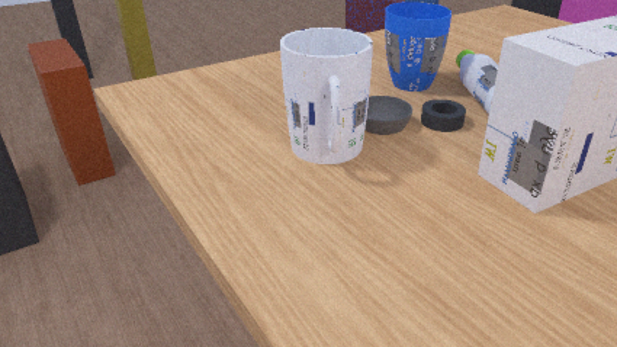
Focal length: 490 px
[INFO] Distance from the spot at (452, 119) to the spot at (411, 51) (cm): 12 centimeters
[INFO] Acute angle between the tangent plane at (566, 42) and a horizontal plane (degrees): 0 degrees
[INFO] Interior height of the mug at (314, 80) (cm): 11 centimeters
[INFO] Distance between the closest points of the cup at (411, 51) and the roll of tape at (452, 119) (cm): 6 centimeters
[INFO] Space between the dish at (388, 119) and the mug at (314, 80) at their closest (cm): 1 centimeter
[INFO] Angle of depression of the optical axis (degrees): 33 degrees
